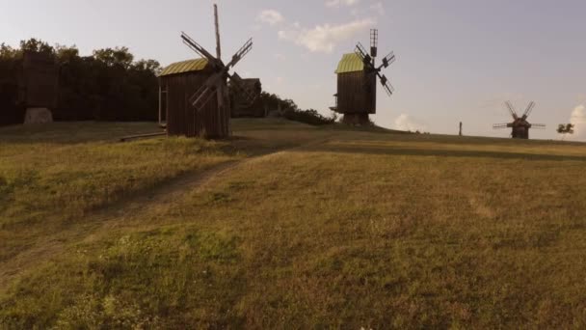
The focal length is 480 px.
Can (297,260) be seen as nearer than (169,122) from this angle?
Yes

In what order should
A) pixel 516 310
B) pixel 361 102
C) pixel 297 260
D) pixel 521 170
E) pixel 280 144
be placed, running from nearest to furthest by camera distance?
pixel 516 310 → pixel 297 260 → pixel 521 170 → pixel 280 144 → pixel 361 102

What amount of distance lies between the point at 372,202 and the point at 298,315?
6.39 meters

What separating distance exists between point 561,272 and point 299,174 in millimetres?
10183

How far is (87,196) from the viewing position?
15.7 m

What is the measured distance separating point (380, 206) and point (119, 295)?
24.7 feet

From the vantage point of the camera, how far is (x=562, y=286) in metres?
9.09

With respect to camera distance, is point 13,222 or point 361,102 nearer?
point 13,222

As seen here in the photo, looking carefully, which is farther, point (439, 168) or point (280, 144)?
point (280, 144)

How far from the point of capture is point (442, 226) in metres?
12.0

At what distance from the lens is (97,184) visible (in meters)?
16.8

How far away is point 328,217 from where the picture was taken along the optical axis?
1276 centimetres

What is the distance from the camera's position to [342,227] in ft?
39.5

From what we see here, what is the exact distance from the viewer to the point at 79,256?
10.7 m

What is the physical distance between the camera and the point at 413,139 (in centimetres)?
3412

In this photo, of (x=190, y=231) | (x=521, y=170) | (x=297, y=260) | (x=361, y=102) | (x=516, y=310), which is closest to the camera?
(x=516, y=310)

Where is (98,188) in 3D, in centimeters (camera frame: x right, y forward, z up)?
(-657, 1638, -80)

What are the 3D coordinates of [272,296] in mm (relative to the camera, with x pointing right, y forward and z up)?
(-379, 8852, -2406)

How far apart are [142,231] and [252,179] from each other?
5805mm

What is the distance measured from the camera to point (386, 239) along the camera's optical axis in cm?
1116

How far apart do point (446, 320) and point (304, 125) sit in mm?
39651

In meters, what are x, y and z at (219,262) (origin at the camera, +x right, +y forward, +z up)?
(-1.55, 10.20, -2.06)

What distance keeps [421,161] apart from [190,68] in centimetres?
1489
